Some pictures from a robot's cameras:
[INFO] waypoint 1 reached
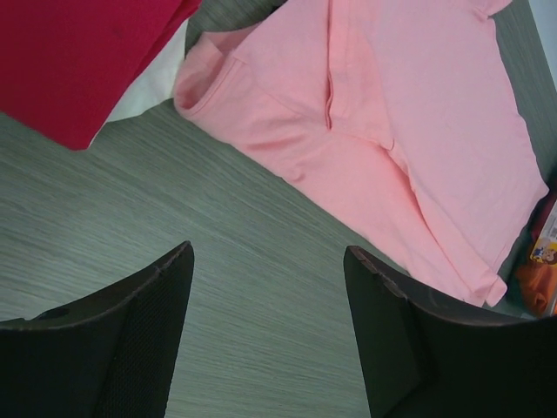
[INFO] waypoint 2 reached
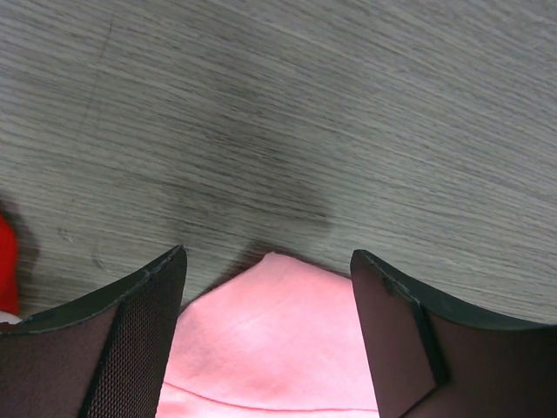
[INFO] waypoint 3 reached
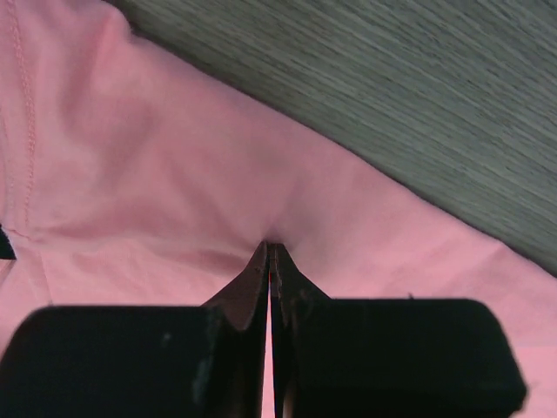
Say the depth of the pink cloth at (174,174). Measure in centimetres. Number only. 13.1
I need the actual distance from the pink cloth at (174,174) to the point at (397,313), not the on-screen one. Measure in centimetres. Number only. 11.3
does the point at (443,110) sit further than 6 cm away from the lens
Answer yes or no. Yes.
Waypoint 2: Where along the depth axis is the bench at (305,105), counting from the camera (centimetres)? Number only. 14.6
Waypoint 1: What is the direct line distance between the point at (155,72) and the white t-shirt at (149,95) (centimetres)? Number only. 1.6
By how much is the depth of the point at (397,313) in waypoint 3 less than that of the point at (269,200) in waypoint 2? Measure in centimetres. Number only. 12.2
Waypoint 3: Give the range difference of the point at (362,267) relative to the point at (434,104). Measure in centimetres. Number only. 2.7
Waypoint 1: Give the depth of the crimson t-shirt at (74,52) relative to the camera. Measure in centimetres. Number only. 14.8
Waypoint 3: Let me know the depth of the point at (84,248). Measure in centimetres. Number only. 14.2
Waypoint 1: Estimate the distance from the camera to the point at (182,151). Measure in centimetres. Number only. 25.8
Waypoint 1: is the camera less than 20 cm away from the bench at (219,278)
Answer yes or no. No.
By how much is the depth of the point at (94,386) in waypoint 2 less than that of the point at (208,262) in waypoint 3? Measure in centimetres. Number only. 7.8
